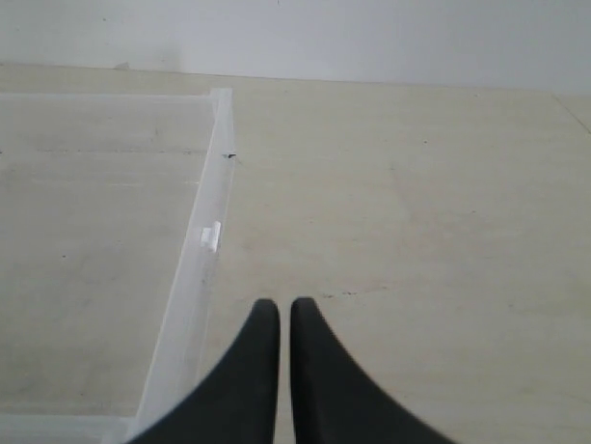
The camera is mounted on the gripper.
Depth comparison between the point at (317, 218) and the point at (231, 313): which is farther?
1: the point at (317, 218)
2: the point at (231, 313)
-> 1: the point at (317, 218)
Depth comparison between the point at (86, 358) and the point at (389, 422): which is farther?
1: the point at (389, 422)
2: the point at (86, 358)
-> 2: the point at (86, 358)
Depth comparison between the point at (361, 424) and the point at (500, 310): which is farther?
1: the point at (361, 424)
2: the point at (500, 310)
-> 2: the point at (500, 310)
How far does the point at (49, 191) lie from the point of view of this shot?
1: 16.2 inches
2: 9.0 inches
3: 5.0 inches
-> 1: 16.2 inches
